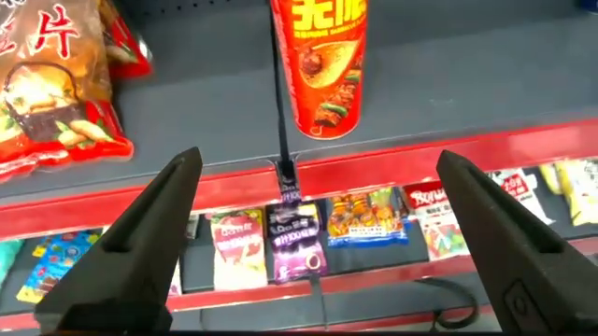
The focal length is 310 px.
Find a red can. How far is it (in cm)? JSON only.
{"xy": [320, 24], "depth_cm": 19.2}
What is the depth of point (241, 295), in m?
0.62
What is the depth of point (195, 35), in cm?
40.6
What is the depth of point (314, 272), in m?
0.60
